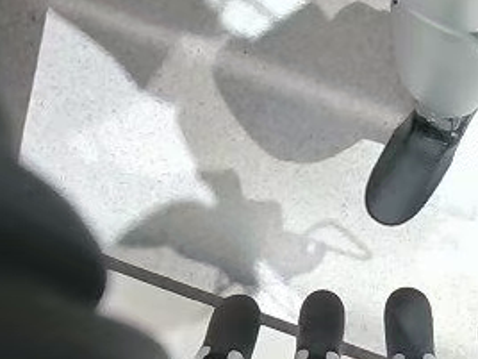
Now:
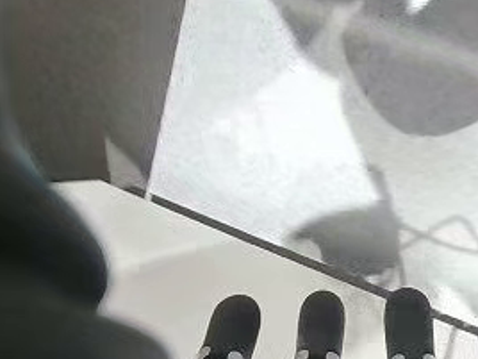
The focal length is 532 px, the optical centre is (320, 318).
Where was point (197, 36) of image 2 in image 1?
[59, 60]
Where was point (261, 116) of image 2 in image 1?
[131, 143]
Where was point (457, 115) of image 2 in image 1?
[321, 146]
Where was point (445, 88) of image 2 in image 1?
[308, 121]
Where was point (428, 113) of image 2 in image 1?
[295, 144]
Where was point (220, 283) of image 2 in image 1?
hidden
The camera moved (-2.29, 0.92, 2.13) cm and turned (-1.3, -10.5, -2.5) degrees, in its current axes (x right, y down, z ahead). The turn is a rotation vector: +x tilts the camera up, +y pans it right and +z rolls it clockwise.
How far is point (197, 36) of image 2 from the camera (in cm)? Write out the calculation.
In image 1: (59, 60)
Lens distortion: small
With the camera's turn undone = (59, 60) rotated by (1.3, 10.5, 2.5) degrees = (180, 54)
Disparity in y = 54 − 36 = 18 px
Pixels from centre = 54 − 318 = -264 px
Depth = (focal length × move down − pixels from centre × move ahead) ÷ disparity = (532 × 0.92 − (-264) × 2.13) ÷ 18 = (489.44 − (-562.32)) ÷ 18 = 1051.76 ÷ 18 = 58.4 cm
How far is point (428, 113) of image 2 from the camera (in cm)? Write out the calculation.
In image 1: (295, 144)
Lens distortion: small
With the camera's turn undone = (295, 144) rotated by (1.3, 10.5, 2.5) degrees = (401, 130)
Disparity in x = 401 − 428 = -27 px
Pixels from centre = 401 − 320 = 81 px
Depth = (focal length × move right − pixels from centre × move ahead) ÷ disparity = (532 × (-2.29) − 81 × 2.13) ÷ (-27) = (-1218.28 − 172.53) ÷ (-27) = -1390.81 ÷ (-27) = 51.5 cm
